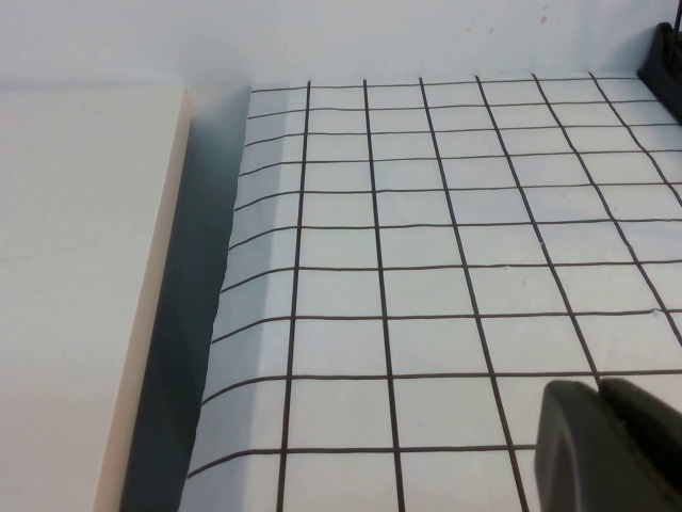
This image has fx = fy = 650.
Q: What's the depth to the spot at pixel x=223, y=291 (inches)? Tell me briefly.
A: 16.4 in.
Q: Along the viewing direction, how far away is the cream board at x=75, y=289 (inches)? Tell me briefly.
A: Looks like 15.3 in.
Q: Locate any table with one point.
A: x=426, y=268
